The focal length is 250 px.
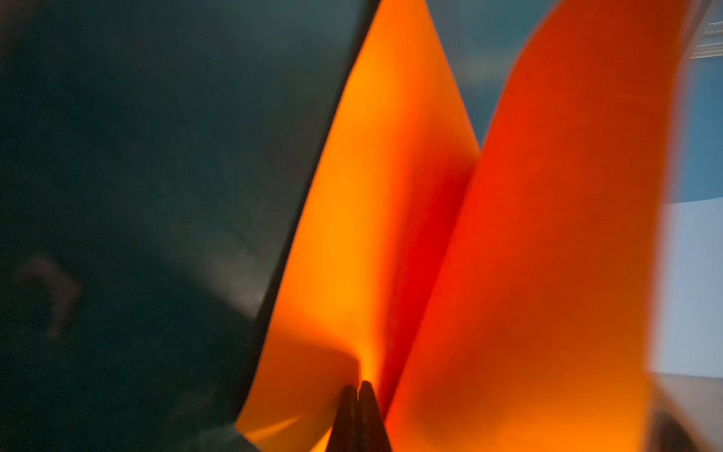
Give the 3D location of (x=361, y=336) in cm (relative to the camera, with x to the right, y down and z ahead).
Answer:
(0.1, 3.0, 8.6)

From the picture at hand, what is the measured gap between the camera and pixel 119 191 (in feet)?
0.113

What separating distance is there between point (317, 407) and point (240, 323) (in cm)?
4.2

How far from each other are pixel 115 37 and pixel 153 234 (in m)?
0.024

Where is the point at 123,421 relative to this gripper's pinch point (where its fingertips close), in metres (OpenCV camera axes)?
(-0.039, -0.023, -0.052)

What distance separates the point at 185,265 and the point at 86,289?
12 millimetres

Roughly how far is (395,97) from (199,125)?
51 mm

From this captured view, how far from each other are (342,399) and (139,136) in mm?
81

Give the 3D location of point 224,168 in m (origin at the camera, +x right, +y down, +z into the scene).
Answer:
(-0.023, -0.012, 0.043)

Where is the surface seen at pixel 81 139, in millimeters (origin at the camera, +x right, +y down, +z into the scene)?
(-34, -12, 31)

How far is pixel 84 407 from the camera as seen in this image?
0.038m

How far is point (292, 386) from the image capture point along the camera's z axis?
68 mm

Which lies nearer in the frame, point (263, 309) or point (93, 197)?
point (93, 197)

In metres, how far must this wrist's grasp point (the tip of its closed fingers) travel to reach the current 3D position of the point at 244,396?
0.047

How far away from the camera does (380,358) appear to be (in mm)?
100

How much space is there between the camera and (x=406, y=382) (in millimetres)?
98

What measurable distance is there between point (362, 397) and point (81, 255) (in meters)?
0.077

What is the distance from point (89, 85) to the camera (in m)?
0.030

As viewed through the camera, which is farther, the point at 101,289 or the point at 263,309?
the point at 263,309

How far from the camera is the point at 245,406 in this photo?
0.195 ft

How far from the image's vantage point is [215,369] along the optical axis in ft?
0.170

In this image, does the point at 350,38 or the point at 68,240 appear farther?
the point at 350,38

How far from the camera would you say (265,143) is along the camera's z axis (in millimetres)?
47
